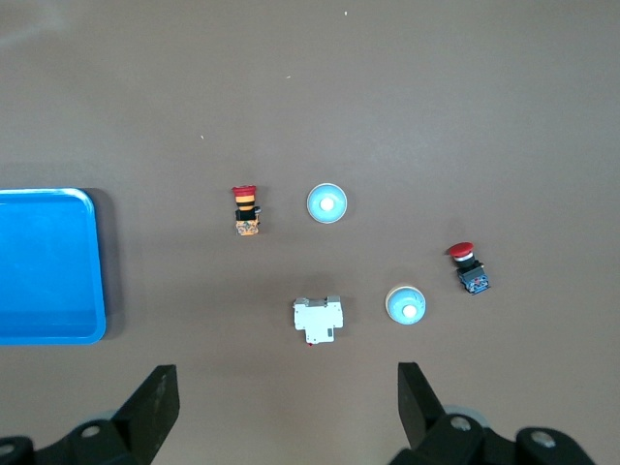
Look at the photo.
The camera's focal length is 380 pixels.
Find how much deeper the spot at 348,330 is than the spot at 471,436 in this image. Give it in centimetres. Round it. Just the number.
54
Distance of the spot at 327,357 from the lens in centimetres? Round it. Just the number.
65
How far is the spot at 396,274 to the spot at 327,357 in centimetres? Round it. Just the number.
19
